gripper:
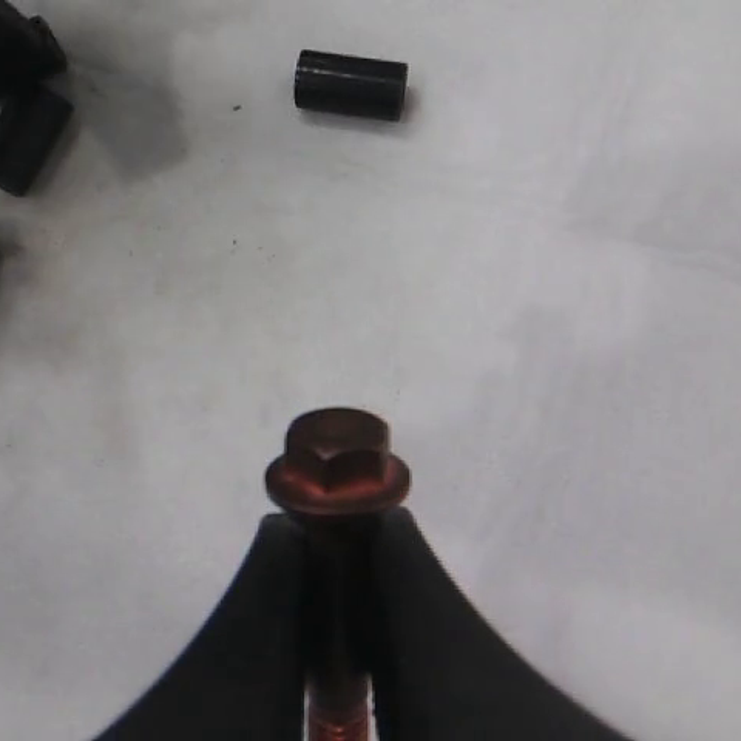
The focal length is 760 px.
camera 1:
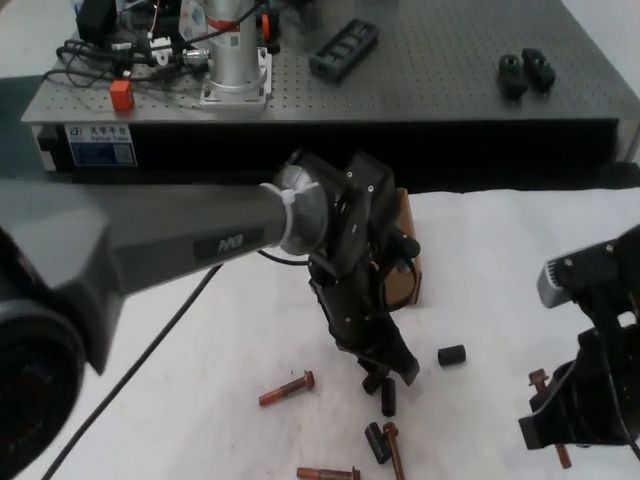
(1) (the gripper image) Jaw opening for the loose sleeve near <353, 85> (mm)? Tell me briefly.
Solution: Around 17 millimetres, I'd say.
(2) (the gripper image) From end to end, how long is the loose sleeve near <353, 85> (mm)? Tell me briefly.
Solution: Roughly 33 millimetres at its longest.
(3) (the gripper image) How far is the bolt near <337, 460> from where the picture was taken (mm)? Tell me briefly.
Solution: It's roughly 91 millimetres from the lens.
